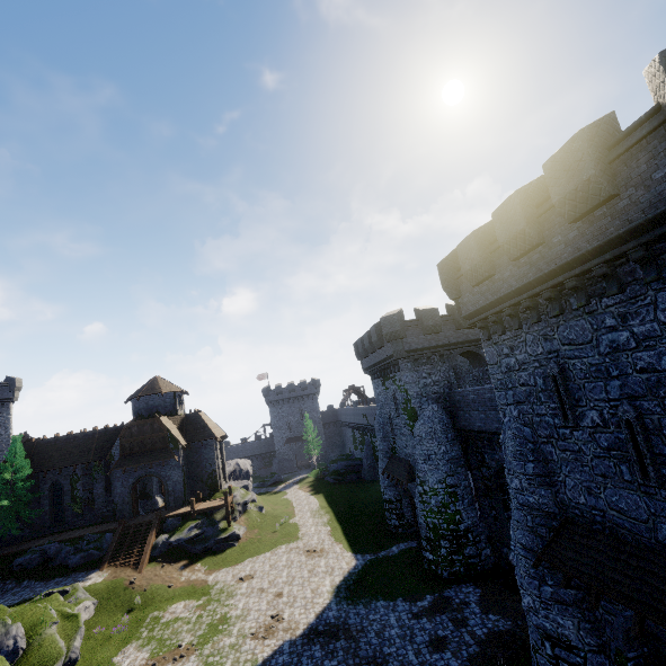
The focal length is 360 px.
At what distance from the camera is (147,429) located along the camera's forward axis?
36.8m

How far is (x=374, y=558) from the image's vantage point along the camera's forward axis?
26238 millimetres

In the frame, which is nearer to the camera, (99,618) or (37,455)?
(99,618)

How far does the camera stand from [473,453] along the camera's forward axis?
24.1 meters

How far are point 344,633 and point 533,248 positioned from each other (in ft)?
65.8

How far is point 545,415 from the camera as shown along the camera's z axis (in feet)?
40.7

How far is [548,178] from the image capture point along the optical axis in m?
9.70

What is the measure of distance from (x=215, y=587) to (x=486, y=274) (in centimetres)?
2775

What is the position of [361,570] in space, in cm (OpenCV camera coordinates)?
(196, 1639, 2460)

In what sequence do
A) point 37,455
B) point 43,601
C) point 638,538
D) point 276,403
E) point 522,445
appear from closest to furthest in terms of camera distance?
point 638,538 → point 522,445 → point 43,601 → point 37,455 → point 276,403

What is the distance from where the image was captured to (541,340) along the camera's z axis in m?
12.1

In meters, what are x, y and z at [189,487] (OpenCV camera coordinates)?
(-15.24, 16.56, 38.81)

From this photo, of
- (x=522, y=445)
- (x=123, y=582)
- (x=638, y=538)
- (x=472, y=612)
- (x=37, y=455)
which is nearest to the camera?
(x=638, y=538)

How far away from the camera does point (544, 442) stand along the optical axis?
41.5 ft

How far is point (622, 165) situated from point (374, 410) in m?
39.8

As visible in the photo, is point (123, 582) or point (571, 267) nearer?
point (571, 267)

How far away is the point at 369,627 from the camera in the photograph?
728 inches

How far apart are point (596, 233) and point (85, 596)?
34420 millimetres

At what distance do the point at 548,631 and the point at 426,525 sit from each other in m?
11.3

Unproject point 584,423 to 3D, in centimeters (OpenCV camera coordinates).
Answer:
(773, 279, 1084)

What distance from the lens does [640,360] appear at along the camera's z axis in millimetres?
8884

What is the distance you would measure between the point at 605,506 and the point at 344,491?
132 feet
